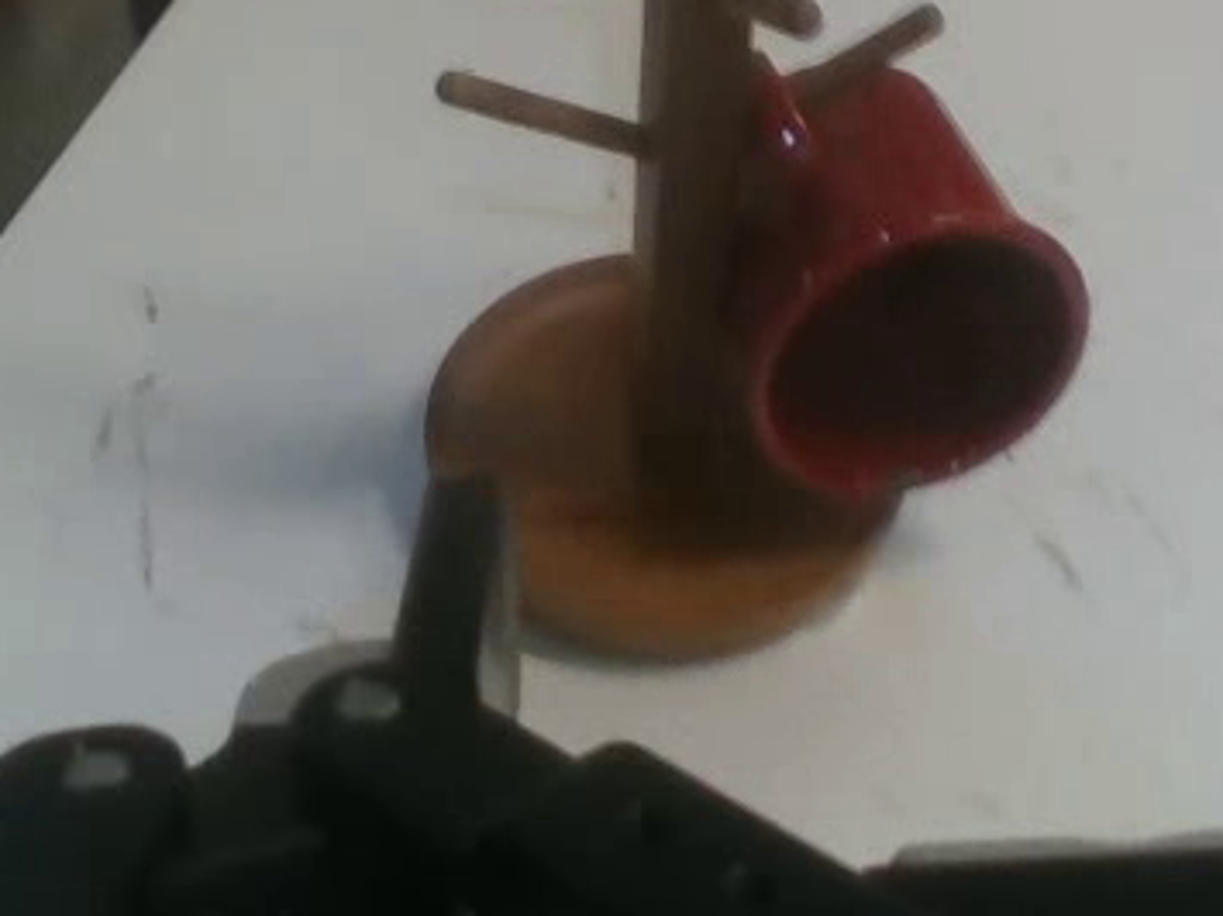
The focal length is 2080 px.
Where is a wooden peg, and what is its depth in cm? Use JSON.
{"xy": [466, 91], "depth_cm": 54.0}
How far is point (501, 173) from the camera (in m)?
0.75
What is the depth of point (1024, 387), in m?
0.61
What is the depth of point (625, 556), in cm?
61.5
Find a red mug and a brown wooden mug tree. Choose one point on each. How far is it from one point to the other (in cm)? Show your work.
Red mug: pixel (911, 321), depth ≈ 64.7 cm
Brown wooden mug tree: pixel (590, 390), depth ≈ 65.7 cm
Difference in the image plane ≈ 10.2 cm
Depth difference = 65.7 - 64.7 = 1.0 cm
Straight-line distance = √(difference in the image plane² + depth difference²) = √(10.2² + 1.0²) = 10.2 cm
